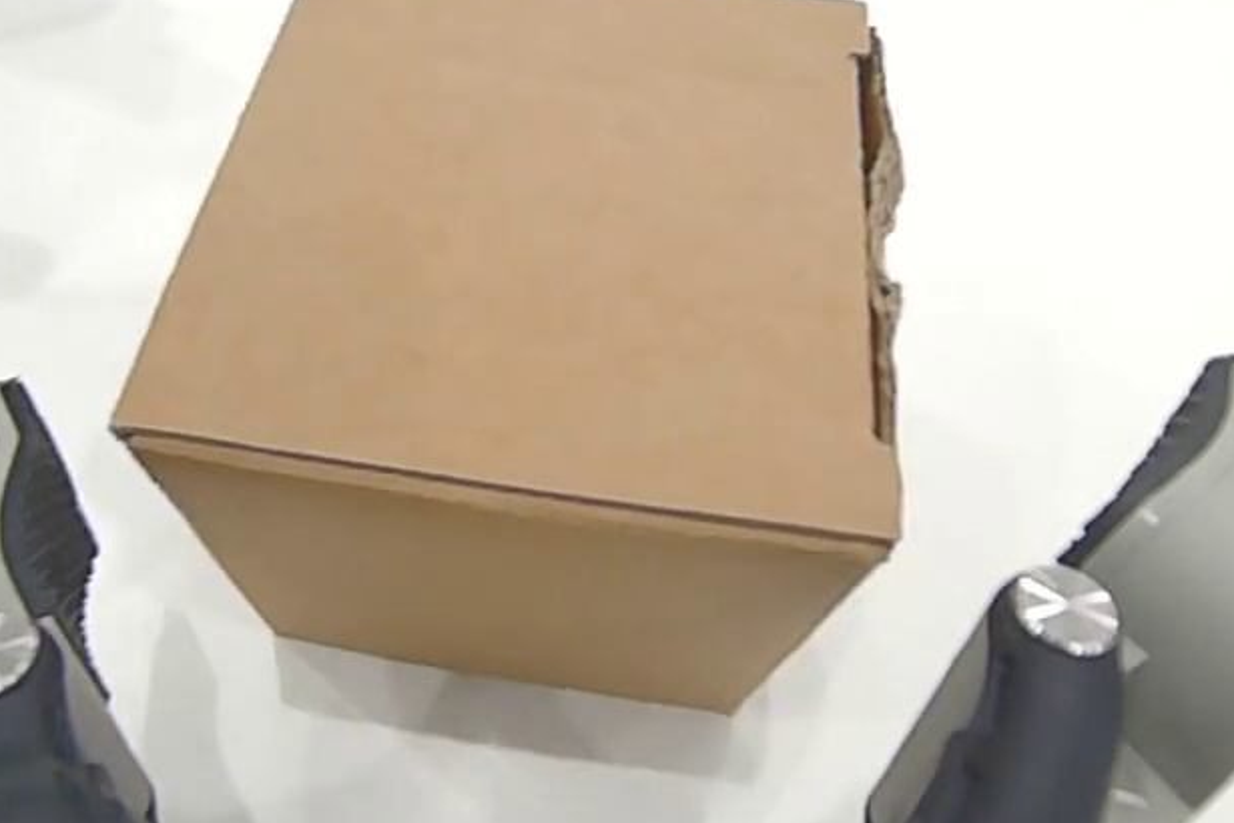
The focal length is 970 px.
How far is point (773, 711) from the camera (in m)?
0.16
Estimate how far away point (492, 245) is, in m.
0.10
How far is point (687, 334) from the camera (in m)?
0.09
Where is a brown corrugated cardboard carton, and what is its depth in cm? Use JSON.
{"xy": [512, 364], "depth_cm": 8.8}
